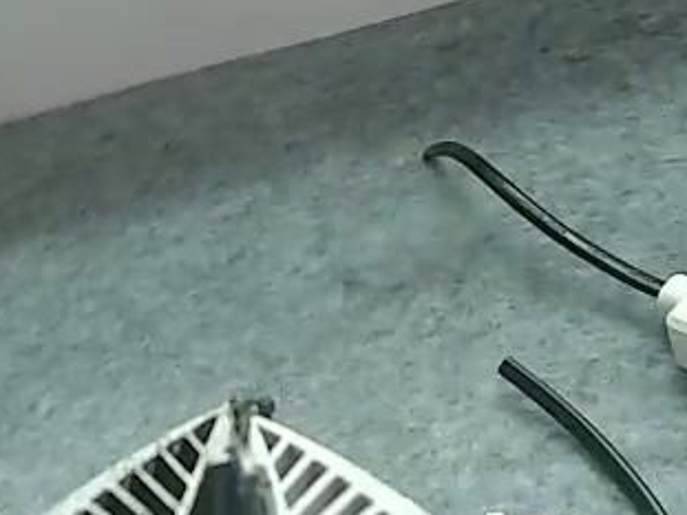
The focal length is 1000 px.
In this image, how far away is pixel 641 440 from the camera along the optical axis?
0.797 ft

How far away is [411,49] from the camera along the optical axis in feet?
1.405

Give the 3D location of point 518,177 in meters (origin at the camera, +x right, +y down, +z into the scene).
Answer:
(0.058, -0.026, 0.337)

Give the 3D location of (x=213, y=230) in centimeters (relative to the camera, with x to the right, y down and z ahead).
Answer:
(-4.9, -1.0, 37.1)

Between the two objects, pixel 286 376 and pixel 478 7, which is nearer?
pixel 286 376

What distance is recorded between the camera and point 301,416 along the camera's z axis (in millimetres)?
284

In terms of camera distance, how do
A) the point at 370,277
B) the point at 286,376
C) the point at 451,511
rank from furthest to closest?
the point at 370,277 > the point at 286,376 > the point at 451,511

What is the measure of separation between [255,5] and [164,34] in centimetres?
4.7

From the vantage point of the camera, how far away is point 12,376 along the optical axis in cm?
34.2

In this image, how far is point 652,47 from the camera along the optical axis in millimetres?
371

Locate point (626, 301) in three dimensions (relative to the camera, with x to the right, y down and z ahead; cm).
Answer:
(7.7, 1.2, 27.8)

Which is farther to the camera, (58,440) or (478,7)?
(478,7)

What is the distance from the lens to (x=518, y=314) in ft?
0.944

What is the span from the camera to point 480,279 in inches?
11.96

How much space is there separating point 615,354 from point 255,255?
0.136 m

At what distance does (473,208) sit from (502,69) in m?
0.085

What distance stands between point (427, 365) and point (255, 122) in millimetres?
178

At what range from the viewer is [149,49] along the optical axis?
18.87 inches

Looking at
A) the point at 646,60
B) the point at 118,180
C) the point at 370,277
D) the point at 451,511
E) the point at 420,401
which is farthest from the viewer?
the point at 118,180

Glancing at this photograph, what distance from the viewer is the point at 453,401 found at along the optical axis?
27.1 centimetres

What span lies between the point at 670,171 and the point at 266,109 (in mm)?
180

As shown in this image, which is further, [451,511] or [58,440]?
[58,440]

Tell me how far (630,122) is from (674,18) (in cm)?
6.4
